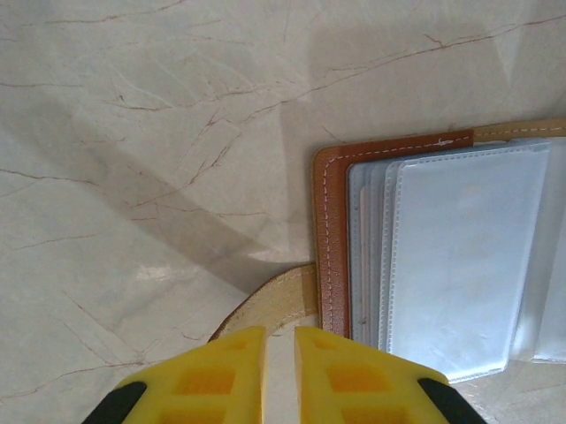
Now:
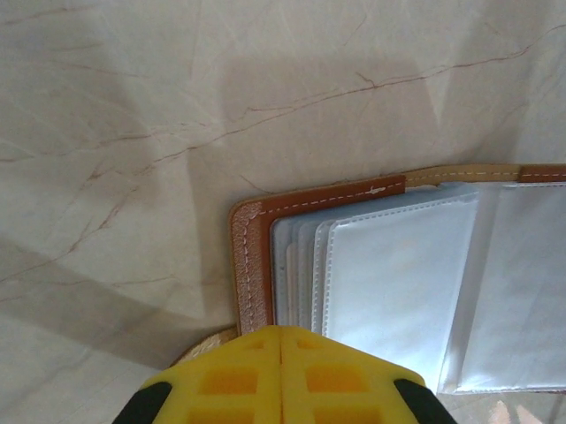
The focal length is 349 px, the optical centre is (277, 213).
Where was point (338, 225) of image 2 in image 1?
[406, 165]
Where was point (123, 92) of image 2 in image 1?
[234, 56]
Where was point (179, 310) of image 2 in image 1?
[268, 243]
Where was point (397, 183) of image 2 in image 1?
[465, 137]
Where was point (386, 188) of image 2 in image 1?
[453, 141]
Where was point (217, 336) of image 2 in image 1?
[299, 270]
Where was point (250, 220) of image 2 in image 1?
[329, 163]
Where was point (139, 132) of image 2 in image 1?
[244, 88]
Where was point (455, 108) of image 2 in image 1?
[527, 65]
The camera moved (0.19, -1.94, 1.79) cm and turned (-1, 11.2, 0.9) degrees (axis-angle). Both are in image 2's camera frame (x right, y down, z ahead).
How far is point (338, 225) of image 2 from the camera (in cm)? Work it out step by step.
Match in image 1: (406, 165)
Lens distortion: small
Without the rotation = (406, 165) rotated by (1, -11.2, -0.9) degrees = (332, 160)
Disparity in y = 160 − 225 = -65 px
Pixels from centre = 160 − 213 = -53 px
Depth = (focal length × move down − pixels from centre × move ahead) / disparity = (349 × (-1.94) − (-53) × 1.79) / (-65) = (-677.06 − (-94.87)) / (-65) = -582.19 / (-65) = 9.0 cm
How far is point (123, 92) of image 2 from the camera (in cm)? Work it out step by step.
Match in image 1: (234, 56)
Lens distortion: small
Without the rotation = (234, 56) rotated by (1, -11.2, -0.9) degrees = (159, 42)
Disparity in y = 42 − 92 = -50 px
Pixels from centre = 42 − 213 = -171 px
Depth = (focal length × move down − pixels from centre × move ahead) / disparity = (349 × (-1.94) − (-171) × 1.79) / (-50) = (-677.06 − (-306.09)) / (-50) = -370.97 / (-50) = 7.4 cm
